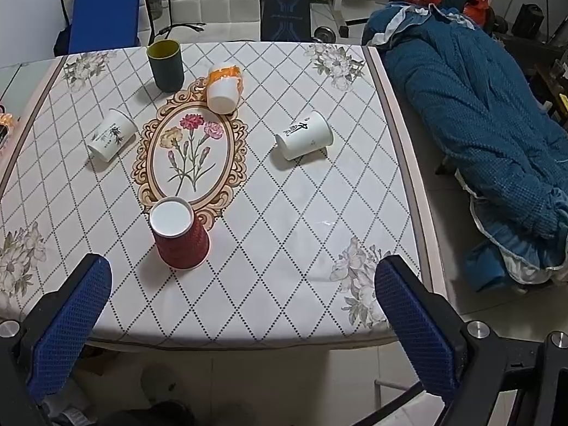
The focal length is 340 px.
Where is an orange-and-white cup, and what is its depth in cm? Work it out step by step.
Position in the image: (224, 87)
Endpoints: (224, 65), (224, 115)
Size in pixels = 115 − 65 = 50 px
Actual size ≈ 10.4 cm
Distance = focal length × actual size ÷ size in pixels = 340 × 10.4 ÷ 50 = 70.7 cm
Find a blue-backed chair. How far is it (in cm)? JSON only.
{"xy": [105, 5], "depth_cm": 120.8}
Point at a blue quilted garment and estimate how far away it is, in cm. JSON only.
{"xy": [490, 131], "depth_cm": 108.0}
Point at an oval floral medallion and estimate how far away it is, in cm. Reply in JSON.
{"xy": [190, 153], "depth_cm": 64.8}
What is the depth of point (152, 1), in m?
2.242
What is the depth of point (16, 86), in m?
0.806
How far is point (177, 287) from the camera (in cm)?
49.9
